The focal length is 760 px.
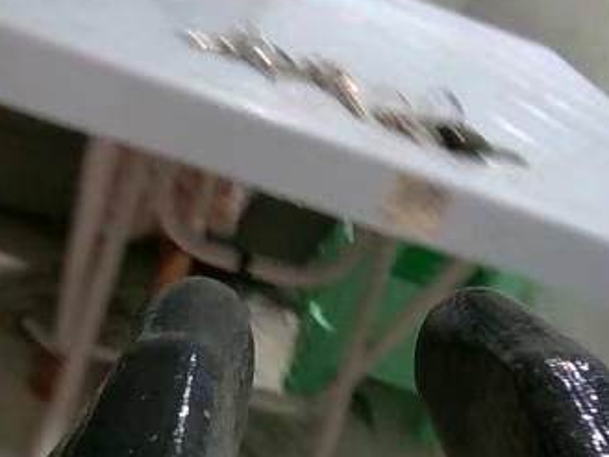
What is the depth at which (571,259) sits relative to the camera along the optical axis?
0.43 m

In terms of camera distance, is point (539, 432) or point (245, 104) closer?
point (539, 432)

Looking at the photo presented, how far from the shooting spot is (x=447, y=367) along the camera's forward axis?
0.313ft

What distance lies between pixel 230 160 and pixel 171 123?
35 mm

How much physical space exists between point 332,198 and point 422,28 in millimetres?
519

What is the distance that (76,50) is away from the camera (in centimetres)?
37.5

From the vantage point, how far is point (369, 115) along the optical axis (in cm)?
46.3

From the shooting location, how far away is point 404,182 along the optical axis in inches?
15.96

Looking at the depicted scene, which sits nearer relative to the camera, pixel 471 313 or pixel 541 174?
pixel 471 313

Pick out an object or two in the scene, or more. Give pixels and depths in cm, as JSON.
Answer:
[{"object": "keys", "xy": [335, 87], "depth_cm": 48.0}]

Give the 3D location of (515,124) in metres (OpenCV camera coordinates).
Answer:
(0.164, -0.081, 0.594)

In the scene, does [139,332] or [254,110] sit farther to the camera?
[254,110]

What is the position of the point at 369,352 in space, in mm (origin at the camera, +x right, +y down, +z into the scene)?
(82, 155, 950)

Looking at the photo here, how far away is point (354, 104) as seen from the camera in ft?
1.53

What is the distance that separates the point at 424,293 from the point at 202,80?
1.636ft

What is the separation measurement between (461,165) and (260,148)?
12.8 cm

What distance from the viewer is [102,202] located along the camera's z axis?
782mm

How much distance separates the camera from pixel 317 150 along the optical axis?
395mm
